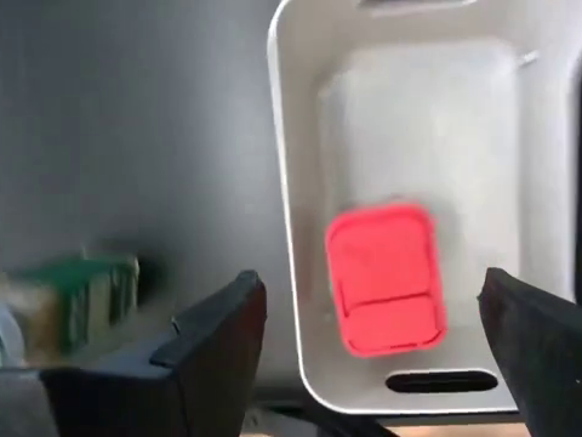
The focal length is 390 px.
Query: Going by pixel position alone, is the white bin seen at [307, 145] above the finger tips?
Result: Yes.
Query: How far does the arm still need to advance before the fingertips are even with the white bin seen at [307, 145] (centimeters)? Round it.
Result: About 14cm, forward only.
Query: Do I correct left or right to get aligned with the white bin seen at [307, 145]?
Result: Left.
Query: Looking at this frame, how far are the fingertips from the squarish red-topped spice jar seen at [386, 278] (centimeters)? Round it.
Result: 6cm in a straight line.
